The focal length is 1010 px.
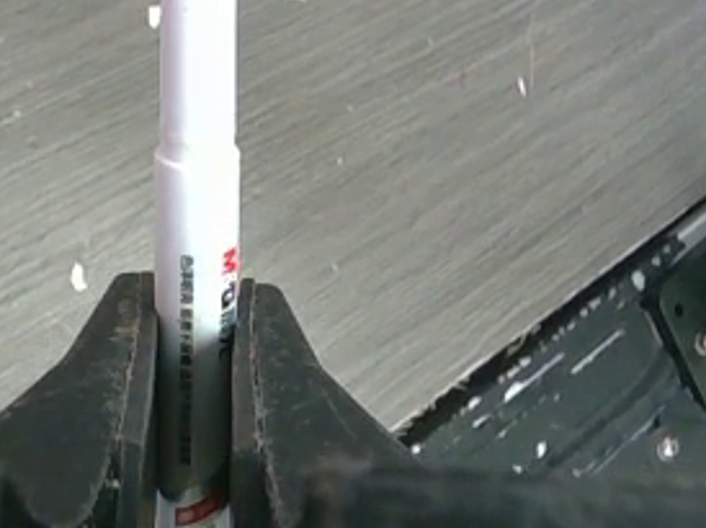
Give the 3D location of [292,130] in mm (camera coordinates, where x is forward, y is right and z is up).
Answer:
(408, -25, 54)

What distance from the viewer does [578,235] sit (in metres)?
0.492

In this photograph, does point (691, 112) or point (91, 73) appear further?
point (691, 112)

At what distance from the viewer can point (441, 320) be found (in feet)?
1.450

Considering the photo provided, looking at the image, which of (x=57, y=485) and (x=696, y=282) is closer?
(x=57, y=485)

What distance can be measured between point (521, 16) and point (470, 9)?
0.031 metres

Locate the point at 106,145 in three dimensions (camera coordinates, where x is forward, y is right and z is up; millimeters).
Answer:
(362, -91, 44)

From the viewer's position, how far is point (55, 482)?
75mm

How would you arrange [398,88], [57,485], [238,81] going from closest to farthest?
[57,485] → [238,81] → [398,88]

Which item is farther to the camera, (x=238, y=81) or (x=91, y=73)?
(x=238, y=81)

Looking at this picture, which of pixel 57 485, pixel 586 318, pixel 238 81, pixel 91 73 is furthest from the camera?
pixel 586 318

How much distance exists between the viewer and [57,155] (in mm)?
350

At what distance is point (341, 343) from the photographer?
41.2 centimetres

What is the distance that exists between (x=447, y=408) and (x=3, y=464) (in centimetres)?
37.3

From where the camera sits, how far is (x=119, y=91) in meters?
0.366

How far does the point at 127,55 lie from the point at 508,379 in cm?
21.7

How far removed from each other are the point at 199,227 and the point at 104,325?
1.7cm

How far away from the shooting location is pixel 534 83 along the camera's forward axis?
48.6cm

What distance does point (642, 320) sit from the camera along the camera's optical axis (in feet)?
1.672

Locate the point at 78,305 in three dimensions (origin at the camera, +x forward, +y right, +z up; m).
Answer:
(0.350, -0.097, -0.015)

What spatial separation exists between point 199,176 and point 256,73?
0.297 metres

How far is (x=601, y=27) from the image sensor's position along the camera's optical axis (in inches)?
20.33
